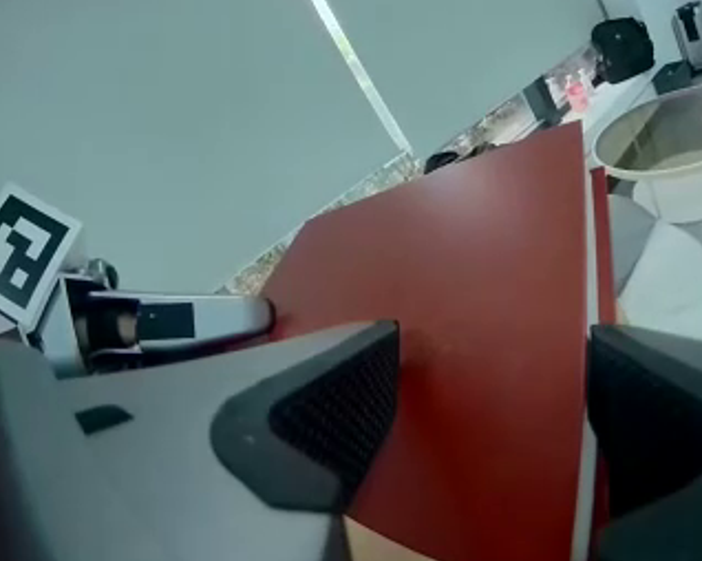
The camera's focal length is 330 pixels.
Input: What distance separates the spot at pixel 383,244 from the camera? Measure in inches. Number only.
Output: 6.0
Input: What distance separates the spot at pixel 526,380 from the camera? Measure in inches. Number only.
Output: 3.4
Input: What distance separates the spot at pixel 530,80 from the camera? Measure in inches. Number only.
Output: 47.0
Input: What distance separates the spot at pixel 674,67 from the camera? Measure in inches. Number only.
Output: 42.1
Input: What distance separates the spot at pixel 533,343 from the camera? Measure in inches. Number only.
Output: 3.6
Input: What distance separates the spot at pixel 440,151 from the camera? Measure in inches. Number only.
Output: 51.1
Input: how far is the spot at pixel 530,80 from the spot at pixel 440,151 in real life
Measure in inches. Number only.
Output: 23.4
